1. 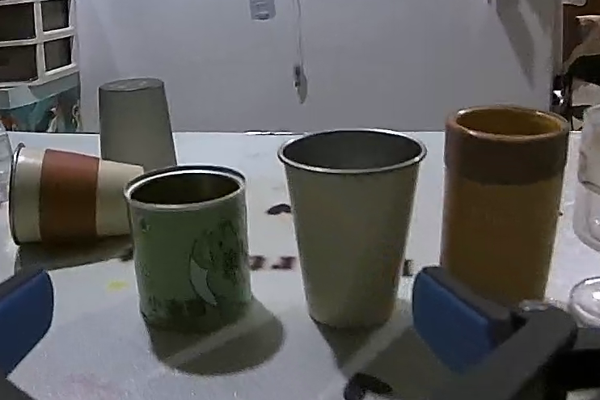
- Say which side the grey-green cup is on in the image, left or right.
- Left.
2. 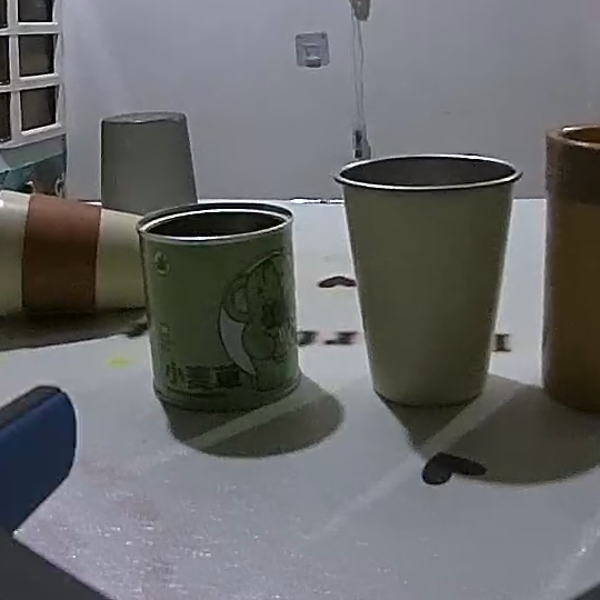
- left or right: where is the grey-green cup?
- Right.
